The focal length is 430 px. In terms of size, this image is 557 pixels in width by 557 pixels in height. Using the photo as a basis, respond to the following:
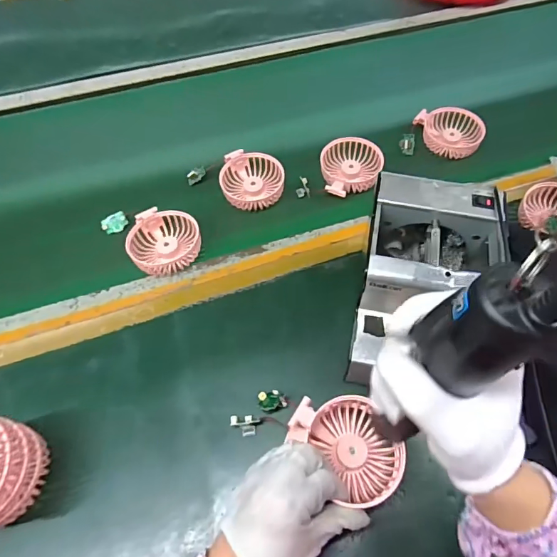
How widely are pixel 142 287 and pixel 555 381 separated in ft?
1.520

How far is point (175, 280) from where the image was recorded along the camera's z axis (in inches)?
21.48

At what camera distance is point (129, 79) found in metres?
0.732

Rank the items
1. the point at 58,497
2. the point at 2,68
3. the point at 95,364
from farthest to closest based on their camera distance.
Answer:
1. the point at 2,68
2. the point at 95,364
3. the point at 58,497

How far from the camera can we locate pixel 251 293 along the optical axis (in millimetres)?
522

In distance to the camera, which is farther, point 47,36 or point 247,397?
point 47,36

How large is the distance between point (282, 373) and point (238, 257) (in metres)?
0.163

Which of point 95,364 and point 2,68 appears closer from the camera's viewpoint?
point 95,364

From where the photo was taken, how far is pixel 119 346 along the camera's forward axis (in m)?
0.517

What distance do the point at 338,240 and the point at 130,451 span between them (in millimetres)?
327

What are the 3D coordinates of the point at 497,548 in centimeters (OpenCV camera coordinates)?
(14.1, 17.1, 27.8)

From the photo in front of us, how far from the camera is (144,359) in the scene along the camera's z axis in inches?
19.92

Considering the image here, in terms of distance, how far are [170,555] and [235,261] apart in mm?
307

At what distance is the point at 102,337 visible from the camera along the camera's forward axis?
1.707ft

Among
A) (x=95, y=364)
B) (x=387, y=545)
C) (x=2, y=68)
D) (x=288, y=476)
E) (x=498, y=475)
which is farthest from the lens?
(x=2, y=68)

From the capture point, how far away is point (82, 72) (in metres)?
0.783

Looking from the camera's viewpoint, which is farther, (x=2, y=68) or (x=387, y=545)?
(x=2, y=68)

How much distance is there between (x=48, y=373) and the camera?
19.70 inches

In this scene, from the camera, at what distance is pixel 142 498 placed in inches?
17.25

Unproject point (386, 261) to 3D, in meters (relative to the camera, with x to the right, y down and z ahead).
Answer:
(0.096, -0.016, 0.371)

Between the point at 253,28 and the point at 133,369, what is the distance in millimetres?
687

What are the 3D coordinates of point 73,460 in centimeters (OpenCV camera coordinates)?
(-20.4, 18.0, 46.4)

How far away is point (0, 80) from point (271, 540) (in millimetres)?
882
